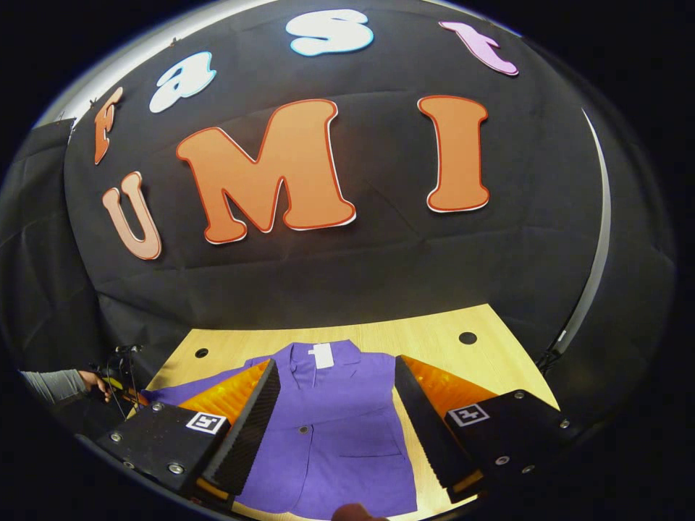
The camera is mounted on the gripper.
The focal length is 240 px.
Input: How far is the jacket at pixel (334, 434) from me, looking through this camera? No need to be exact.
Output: 33 centimetres.
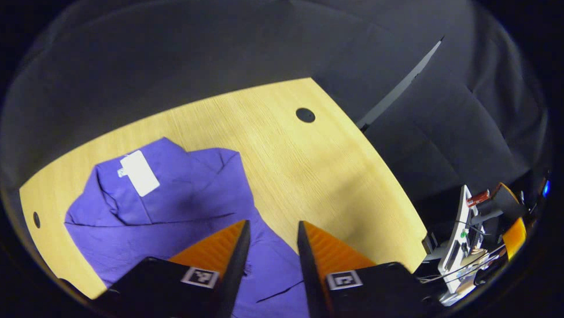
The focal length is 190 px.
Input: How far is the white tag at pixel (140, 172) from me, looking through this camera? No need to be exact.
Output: 29 centimetres.
